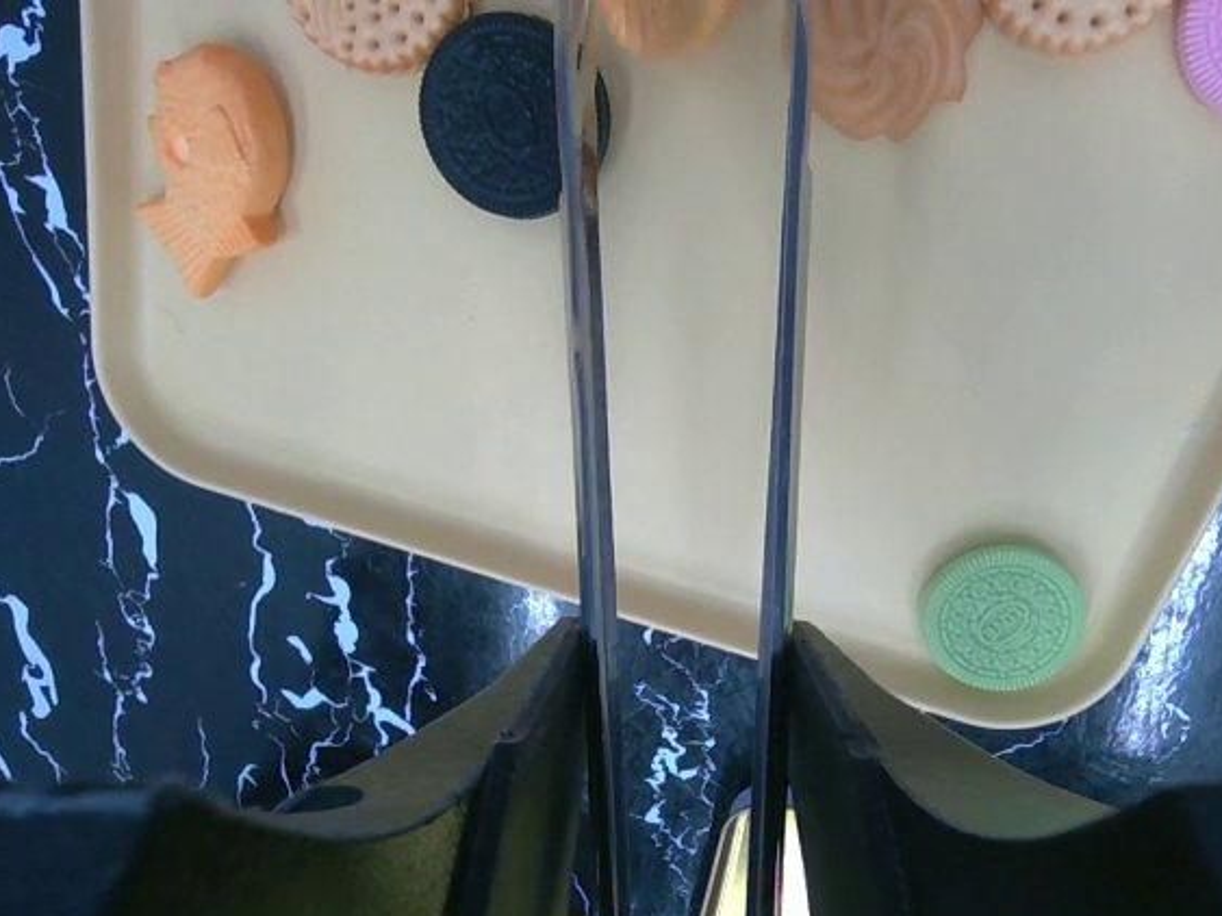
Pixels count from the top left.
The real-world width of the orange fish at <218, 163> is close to 3.3 cm.
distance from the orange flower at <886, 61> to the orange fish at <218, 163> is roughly 16.5 cm
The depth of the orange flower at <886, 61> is 18.7 cm.
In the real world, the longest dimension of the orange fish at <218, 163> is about 6.4 cm.
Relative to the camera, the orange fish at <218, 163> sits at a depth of 21.2 cm.
